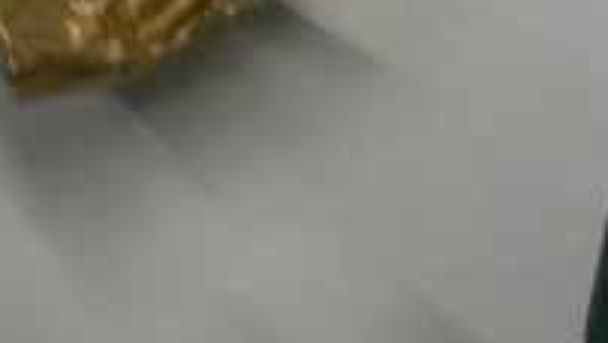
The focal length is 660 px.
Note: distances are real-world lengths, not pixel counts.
[INFO] Euclidean distance point (600, 85) to point (109, 206): 12 centimeters
[INFO] Euclidean distance point (236, 245) to point (170, 194): 2 centimeters
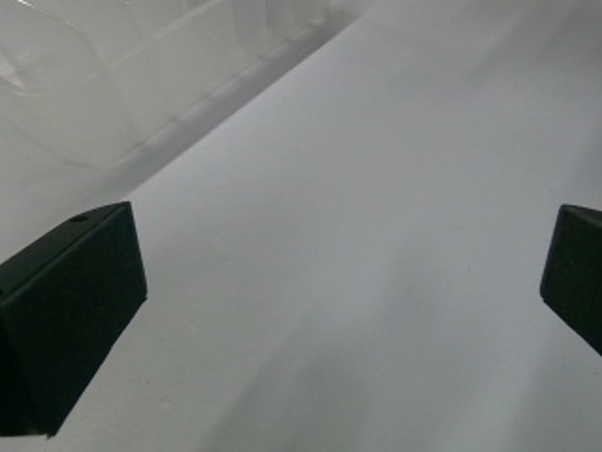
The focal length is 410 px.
[INFO] Euclidean distance point (93, 68) to point (228, 172): 7 centimeters
[INFO] Euclidean distance point (78, 29) to point (424, 36): 21 centimeters
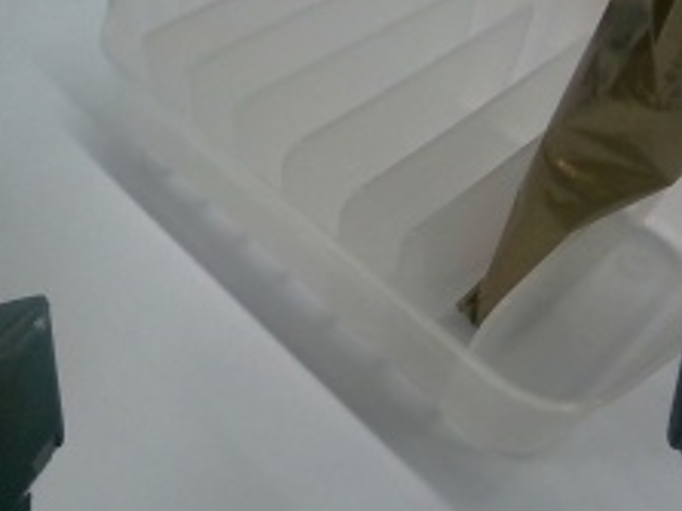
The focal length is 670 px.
[INFO] Euclidean distance point (457, 466) to point (194, 87): 15 centimeters
[INFO] Euclidean distance point (16, 93) to point (604, 429): 29 centimeters
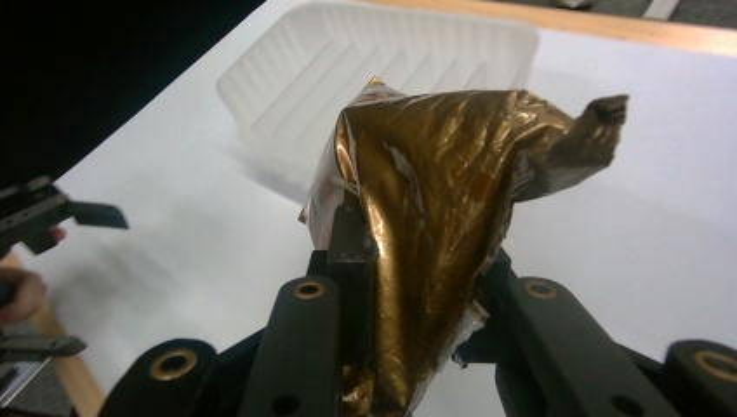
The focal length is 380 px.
[INFO] Euclidean distance point (710, 228) to point (174, 155): 49 centimeters
[INFO] Euclidean distance point (419, 84) to point (228, 263): 23 centimeters
